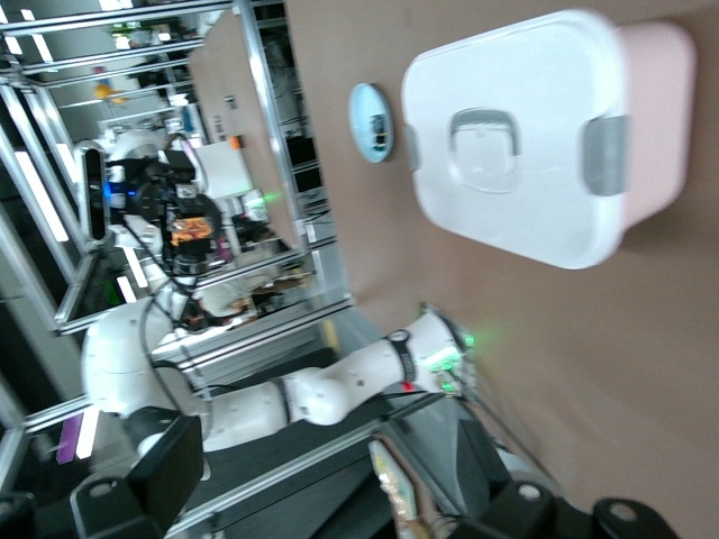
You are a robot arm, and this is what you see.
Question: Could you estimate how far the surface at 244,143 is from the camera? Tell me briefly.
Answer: I'd estimate 272.8 cm.

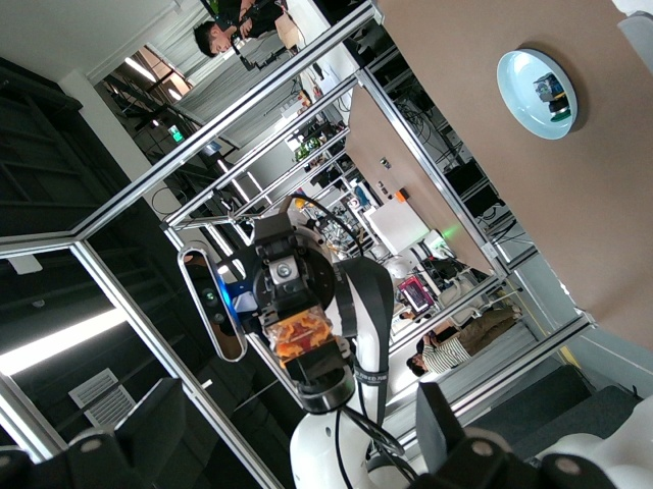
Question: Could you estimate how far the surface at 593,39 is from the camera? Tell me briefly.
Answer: I'd estimate 54.9 cm.

